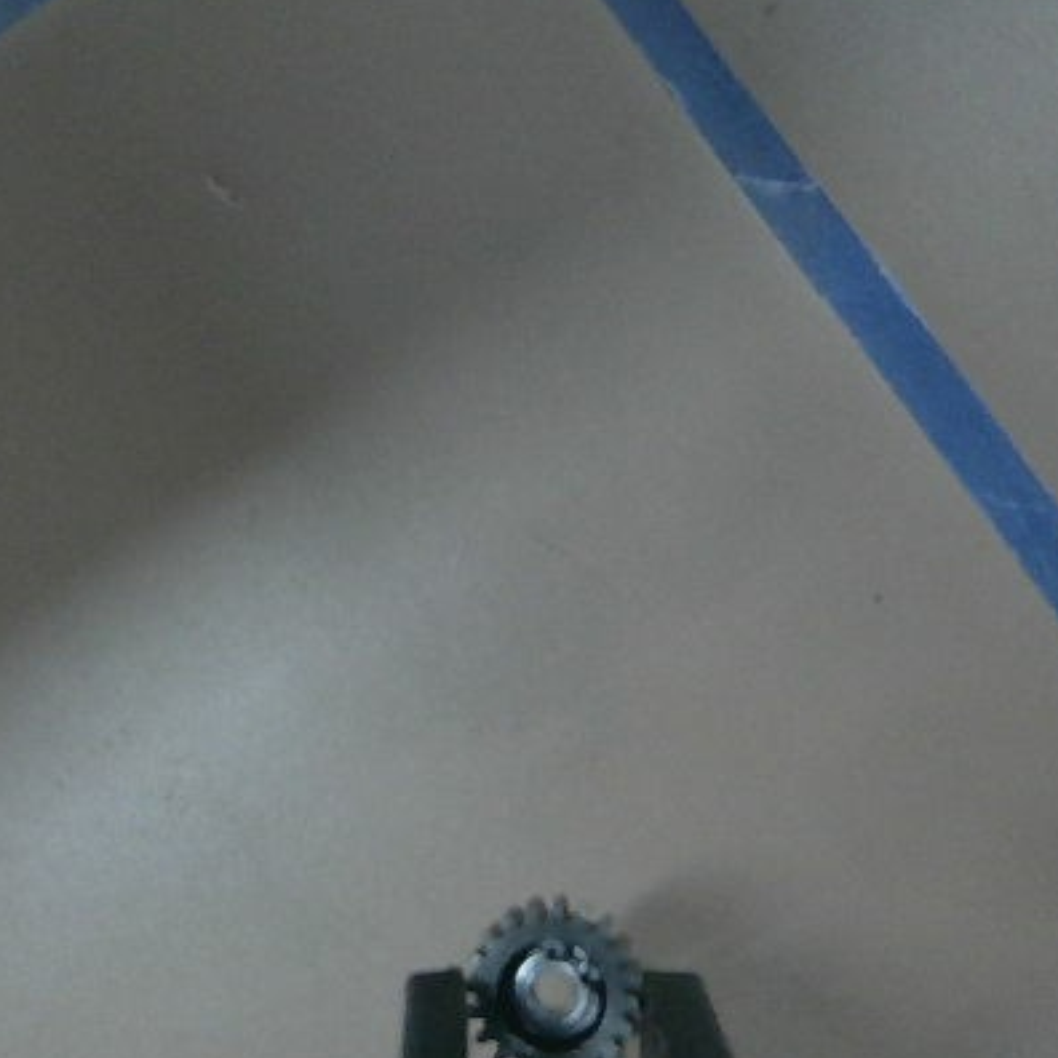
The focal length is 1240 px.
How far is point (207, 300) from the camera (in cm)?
20.6
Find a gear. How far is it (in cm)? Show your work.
Location: (554, 979)
Edge pixels: (468, 991), (639, 991)
Span in pixels = 639 - 468 = 171 px
Physical span ≈ 2.2 cm
Depth = focal length · physical span / span in pixels = 1240 · 2.2 / 171 = 16.0 cm
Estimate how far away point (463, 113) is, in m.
0.204
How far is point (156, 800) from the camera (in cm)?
20.2
